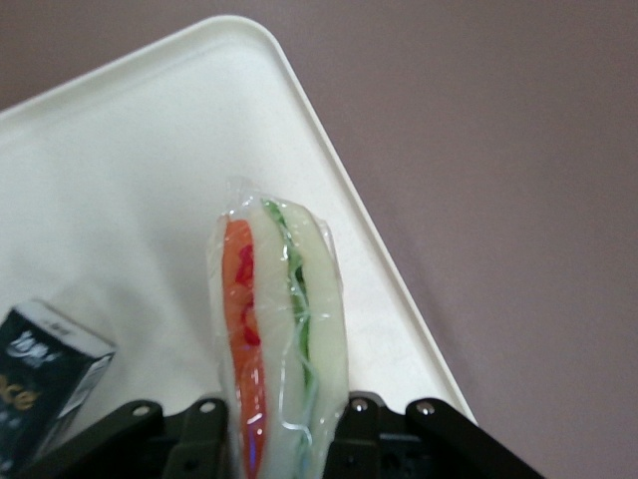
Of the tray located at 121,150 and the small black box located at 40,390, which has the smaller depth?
The small black box
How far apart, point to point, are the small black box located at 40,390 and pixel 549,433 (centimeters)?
28 centimeters
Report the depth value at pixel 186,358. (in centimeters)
21 centimeters
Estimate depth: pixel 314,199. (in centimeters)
22 centimeters
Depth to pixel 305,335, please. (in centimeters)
12 centimeters
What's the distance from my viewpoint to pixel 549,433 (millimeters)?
227 millimeters
